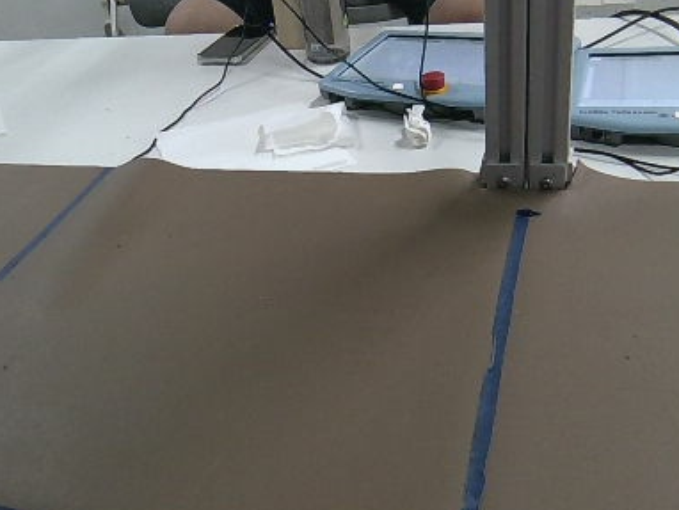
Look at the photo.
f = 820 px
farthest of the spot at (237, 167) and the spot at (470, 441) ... the spot at (237, 167)
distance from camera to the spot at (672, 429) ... 17.7 inches
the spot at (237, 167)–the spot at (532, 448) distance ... 24.9 inches
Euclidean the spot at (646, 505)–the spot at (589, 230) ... 9.8 inches
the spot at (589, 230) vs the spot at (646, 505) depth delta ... 8.1 inches
